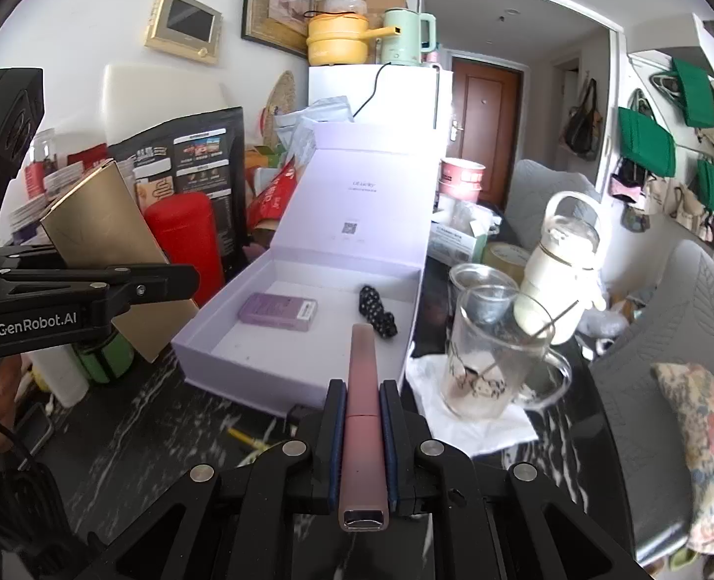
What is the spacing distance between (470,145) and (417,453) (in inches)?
157.78

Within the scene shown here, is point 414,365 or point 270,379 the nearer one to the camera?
point 270,379

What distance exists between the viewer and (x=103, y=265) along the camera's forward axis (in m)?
0.105

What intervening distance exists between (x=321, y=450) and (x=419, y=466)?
2.8 cm

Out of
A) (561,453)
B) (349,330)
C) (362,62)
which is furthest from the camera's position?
(362,62)

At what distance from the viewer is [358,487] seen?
68mm

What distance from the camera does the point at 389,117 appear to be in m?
0.932

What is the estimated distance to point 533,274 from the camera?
32.8cm

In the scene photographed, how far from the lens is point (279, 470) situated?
6.5cm

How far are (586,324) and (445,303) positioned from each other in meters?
1.521

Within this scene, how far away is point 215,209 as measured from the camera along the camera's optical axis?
43.4cm

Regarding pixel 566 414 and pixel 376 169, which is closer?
pixel 566 414

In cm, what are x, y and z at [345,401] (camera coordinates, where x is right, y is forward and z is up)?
(-0.5, 10.9, -4.2)

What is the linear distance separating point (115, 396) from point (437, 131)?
0.581 metres

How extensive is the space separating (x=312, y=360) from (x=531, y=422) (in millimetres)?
240

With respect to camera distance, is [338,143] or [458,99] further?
[458,99]

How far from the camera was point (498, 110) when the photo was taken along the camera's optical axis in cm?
299.0

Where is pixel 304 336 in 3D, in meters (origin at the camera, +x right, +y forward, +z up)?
(-0.062, 0.349, -0.054)

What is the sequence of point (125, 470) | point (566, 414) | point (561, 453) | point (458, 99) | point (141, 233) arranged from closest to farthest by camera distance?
point (141, 233), point (125, 470), point (561, 453), point (566, 414), point (458, 99)

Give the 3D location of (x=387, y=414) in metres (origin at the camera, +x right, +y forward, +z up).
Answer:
(0.010, 0.096, -0.042)

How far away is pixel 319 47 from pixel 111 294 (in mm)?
1119

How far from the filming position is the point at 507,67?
8.459 feet

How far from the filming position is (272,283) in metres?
0.444
